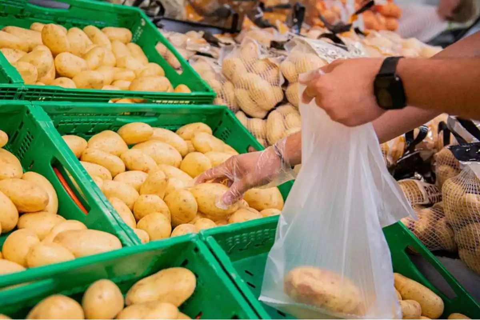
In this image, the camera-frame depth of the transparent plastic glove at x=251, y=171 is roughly 1121mm.
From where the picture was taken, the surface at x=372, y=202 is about 923mm away.
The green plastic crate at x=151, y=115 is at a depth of 1316mm.
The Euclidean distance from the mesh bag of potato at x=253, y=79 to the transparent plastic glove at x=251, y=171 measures 419mm.
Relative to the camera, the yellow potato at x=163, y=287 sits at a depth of 877mm.
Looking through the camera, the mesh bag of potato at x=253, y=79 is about 1486mm away.
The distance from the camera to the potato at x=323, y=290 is 929mm.
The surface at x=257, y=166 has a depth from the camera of 1119mm.
